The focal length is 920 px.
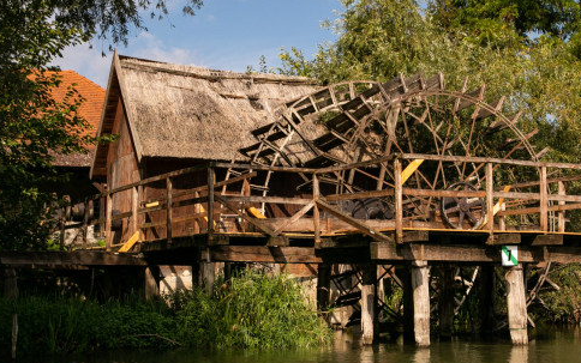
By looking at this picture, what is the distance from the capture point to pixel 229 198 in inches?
643

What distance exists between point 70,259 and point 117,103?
7788mm

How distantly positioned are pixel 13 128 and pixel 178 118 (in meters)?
5.19

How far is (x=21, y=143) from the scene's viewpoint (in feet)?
64.6

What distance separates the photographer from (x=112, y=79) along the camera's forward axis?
2389cm

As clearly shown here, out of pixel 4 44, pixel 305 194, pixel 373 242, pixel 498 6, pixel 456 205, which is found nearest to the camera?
pixel 4 44

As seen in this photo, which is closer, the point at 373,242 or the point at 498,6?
the point at 373,242

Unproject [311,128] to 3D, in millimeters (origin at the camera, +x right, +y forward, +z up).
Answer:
(552, 24168, 1383)

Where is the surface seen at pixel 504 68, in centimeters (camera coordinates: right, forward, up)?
(550, 2355, 290)

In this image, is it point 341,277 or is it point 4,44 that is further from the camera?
point 341,277

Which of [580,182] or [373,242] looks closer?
[373,242]

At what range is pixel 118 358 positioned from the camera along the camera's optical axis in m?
14.9

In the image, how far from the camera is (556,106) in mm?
23279

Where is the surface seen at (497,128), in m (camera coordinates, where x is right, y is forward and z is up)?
(4.84, 21.43, 1.23)

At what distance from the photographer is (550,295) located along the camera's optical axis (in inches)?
885

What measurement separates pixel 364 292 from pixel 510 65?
948 cm

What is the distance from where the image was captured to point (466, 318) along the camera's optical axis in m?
23.5

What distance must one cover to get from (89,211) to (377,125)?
7174 millimetres

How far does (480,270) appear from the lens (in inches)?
793

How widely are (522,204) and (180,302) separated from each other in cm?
919

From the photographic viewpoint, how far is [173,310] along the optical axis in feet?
56.3

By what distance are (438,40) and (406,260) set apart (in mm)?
11468

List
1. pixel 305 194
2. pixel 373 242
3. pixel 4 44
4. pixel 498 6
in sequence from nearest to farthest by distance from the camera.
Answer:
pixel 4 44, pixel 373 242, pixel 305 194, pixel 498 6
